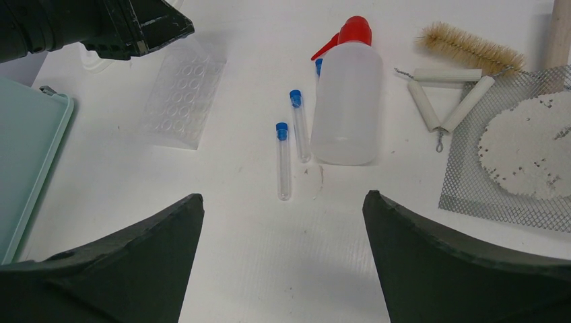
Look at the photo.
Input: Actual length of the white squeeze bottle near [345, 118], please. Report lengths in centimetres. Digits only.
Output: 14.5
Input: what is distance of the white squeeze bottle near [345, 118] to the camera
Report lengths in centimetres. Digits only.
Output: 24.5
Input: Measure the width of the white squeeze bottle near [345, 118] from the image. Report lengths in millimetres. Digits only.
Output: 57
